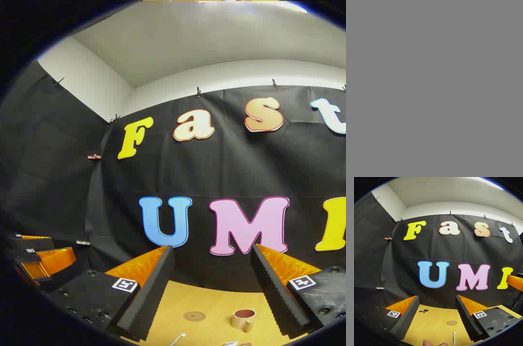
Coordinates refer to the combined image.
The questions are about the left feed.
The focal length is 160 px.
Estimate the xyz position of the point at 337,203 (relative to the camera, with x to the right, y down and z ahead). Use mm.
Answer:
(688, 147, 364)

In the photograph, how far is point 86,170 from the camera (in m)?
1.024

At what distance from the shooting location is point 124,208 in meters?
0.916

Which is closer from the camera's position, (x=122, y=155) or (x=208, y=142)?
(x=208, y=142)

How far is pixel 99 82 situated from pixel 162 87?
79.3 cm

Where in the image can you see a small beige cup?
(243, 319)

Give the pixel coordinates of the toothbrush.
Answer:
[176, 339]

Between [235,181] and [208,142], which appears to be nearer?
[235,181]

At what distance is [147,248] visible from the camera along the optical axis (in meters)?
0.785

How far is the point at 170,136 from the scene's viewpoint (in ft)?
2.946

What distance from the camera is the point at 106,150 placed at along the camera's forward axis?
1167mm

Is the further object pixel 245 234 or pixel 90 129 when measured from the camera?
pixel 90 129

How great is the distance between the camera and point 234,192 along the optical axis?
63.4 cm

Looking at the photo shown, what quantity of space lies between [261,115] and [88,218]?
132.1 cm

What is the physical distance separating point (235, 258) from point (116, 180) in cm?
87.2

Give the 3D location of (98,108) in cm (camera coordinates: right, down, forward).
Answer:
(-81.1, -73.6, 134.4)

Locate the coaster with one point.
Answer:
(194, 316)

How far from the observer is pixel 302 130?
526 mm

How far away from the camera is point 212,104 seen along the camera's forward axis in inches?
33.10

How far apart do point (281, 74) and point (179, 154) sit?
137.8 centimetres
